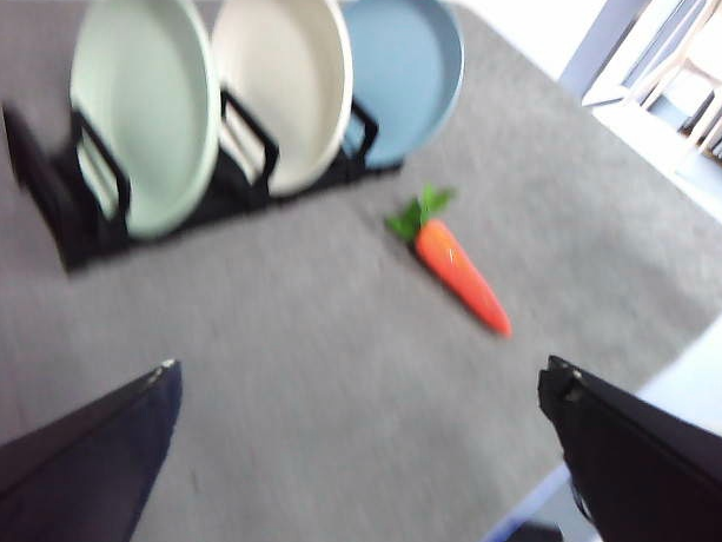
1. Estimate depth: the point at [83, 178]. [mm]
477 millimeters
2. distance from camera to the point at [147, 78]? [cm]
47.6 centimeters
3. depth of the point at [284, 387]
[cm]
44.2 centimeters
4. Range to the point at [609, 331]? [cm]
62.1 centimeters
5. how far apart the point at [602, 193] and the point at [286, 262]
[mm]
543 millimeters
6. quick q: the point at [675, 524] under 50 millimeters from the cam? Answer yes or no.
no
